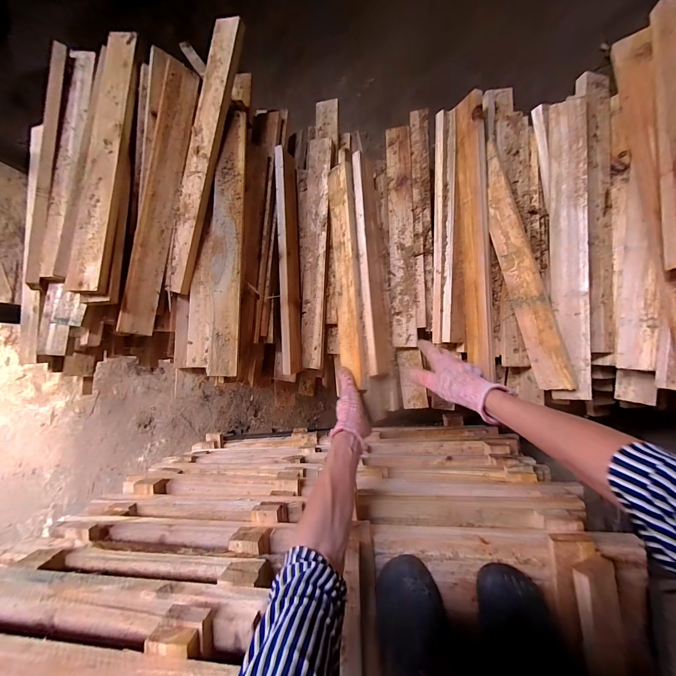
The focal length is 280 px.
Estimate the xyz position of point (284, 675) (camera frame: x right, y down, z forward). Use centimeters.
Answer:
(-3.8, 23.9, 20.1)

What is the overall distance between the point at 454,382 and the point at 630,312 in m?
0.344

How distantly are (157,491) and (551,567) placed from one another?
0.778m

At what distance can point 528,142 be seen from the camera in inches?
22.41

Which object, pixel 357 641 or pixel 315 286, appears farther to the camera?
pixel 315 286

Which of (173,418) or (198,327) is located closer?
(198,327)

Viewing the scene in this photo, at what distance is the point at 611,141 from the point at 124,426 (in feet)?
5.800

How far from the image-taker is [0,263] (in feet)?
4.088

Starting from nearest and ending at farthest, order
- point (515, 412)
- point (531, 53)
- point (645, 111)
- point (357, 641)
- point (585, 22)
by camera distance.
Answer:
point (515, 412) < point (357, 641) < point (645, 111) < point (585, 22) < point (531, 53)

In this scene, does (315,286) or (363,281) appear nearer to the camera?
(363,281)

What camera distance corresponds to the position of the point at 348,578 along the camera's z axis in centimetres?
43.3

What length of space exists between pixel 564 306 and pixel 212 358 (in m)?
0.637

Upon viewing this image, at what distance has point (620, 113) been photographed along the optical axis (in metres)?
0.522

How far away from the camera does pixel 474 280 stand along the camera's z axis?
1.927 ft

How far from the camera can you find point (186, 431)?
1.204 m

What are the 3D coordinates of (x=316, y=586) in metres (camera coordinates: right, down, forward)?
(-0.022, 0.256, 0.294)

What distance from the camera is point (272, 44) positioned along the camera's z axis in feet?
3.709

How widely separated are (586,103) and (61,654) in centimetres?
110.3

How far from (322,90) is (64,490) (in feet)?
6.975

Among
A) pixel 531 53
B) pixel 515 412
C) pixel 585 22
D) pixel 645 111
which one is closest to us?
pixel 515 412

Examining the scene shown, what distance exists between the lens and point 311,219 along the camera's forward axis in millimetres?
641

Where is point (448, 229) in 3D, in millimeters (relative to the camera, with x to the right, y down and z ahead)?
(233, -229, 601)

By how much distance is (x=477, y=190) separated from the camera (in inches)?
22.27
